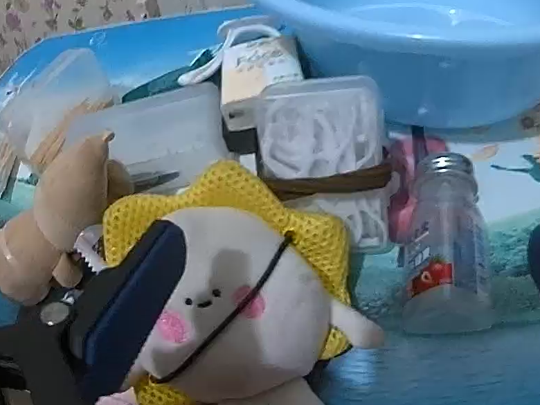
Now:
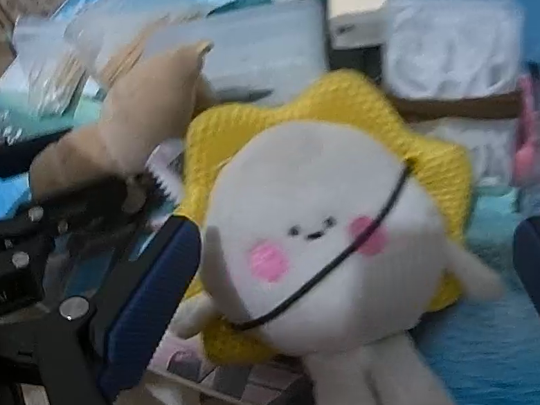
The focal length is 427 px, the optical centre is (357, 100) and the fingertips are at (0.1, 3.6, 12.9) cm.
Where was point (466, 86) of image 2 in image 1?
[336, 163]
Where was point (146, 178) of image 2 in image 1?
[76, 256]
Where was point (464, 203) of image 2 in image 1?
[342, 265]
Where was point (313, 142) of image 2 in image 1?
[204, 224]
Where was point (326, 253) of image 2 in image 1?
[216, 317]
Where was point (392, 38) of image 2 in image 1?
[267, 127]
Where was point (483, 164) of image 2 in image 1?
[361, 228]
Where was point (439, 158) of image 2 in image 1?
[314, 230]
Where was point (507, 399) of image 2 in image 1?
out of view
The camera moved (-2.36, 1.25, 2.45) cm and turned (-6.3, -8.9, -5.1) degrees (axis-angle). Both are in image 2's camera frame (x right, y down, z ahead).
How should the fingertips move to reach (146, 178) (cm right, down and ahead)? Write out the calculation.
Same point in image 1: (76, 256)
Lens distortion: too large to triangulate
Depth ≈ 18.7 cm
Right of the camera ≈ -10.3 cm
Down from the camera ≈ 3.8 cm
From the fingertips = (right, down, depth) − fingertips = (-10.3, 3.8, 18.7) − (0.1, 3.6, 12.9) = (-10.4, 0.2, 5.8) cm
Between the fingers? no
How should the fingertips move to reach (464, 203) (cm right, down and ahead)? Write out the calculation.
Same point in image 1: (342, 265)
Lens distortion: too large to triangulate
Depth ≈ 14.3 cm
Right of the camera ≈ 3.7 cm
Down from the camera ≈ 3.6 cm
From the fingertips = (right, down, depth) − fingertips = (3.7, 3.6, 14.3) − (0.1, 3.6, 12.9) = (3.6, 0.0, 1.4) cm
Between the fingers? maybe
